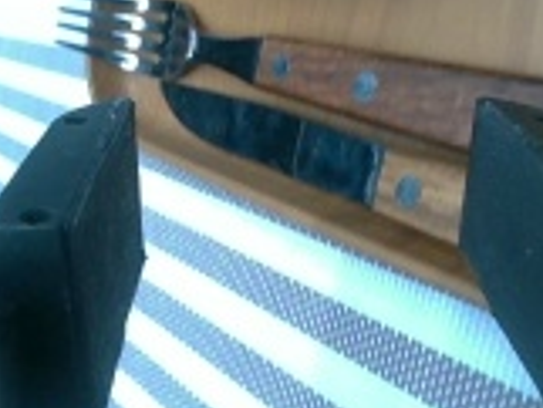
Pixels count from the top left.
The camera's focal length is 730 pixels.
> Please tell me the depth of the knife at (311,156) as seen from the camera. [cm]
15.7 centimeters.
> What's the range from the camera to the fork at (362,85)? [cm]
14.1 centimeters.
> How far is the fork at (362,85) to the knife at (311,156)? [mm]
22 millimeters.
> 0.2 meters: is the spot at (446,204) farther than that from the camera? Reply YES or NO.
NO.
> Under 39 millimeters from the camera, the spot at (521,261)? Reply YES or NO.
NO.
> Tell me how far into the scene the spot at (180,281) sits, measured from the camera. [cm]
20.3 centimeters.
